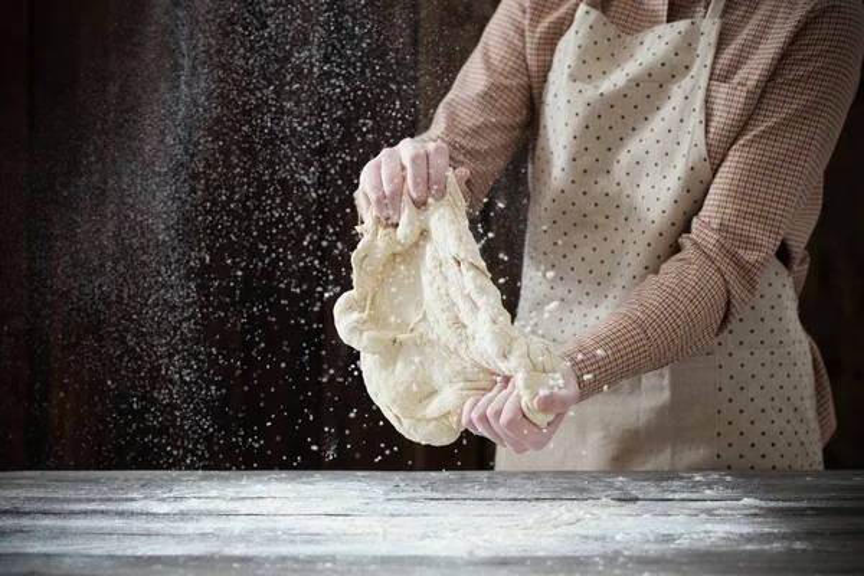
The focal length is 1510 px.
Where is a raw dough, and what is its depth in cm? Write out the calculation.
Position in the image: (435, 323)
Edge pixels: (403, 193), (461, 429)
Span in the image = √((461 - 403)² + (429 - 193)²) = 243 px
Actual span ≈ 21.0 cm
Distance from the camera = focal length · actual span / span in the image = 1510 · 21.0 / 243 = 130.5 cm
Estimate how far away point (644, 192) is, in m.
1.425
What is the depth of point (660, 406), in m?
1.419
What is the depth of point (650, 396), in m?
1.424
